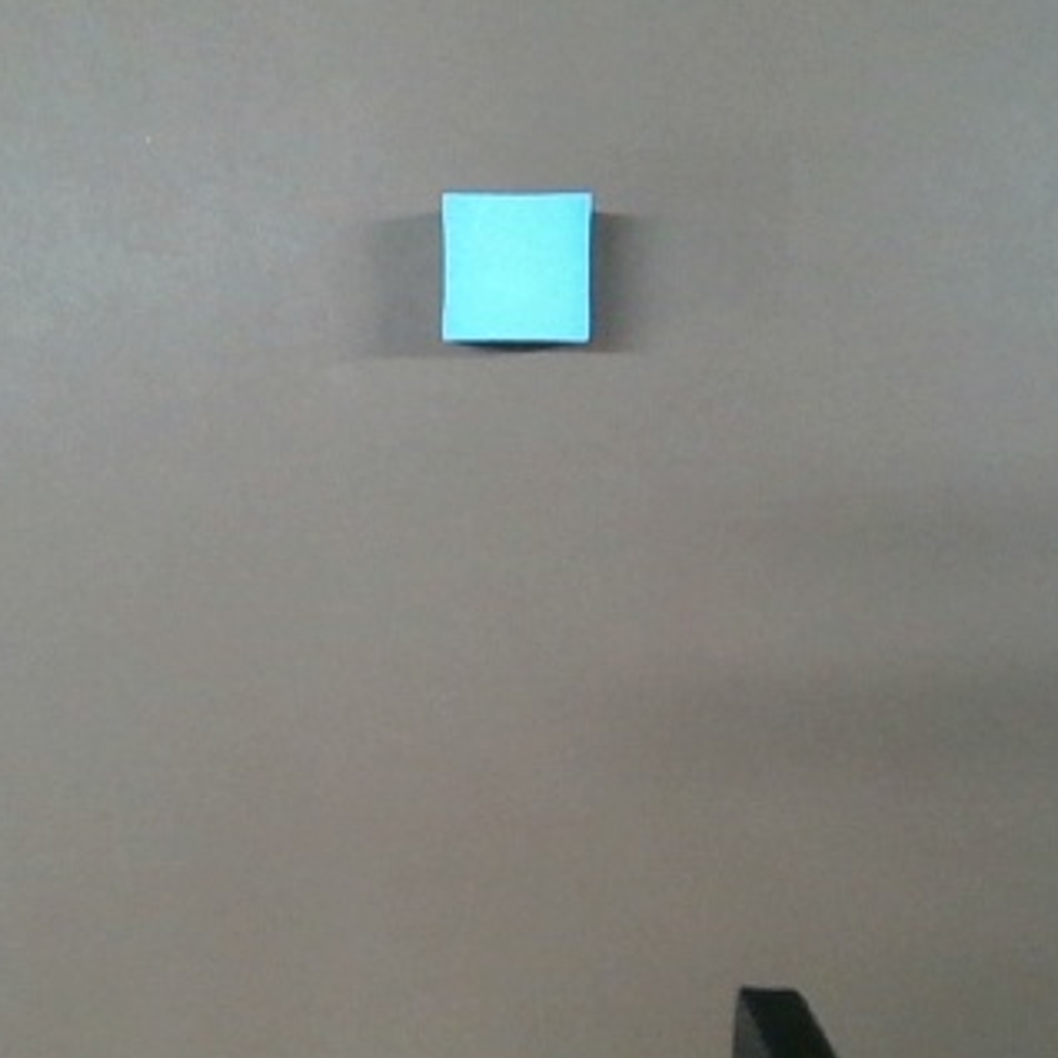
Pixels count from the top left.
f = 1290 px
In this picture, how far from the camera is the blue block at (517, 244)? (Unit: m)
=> 0.526m
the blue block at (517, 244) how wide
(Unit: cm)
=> 5.7cm
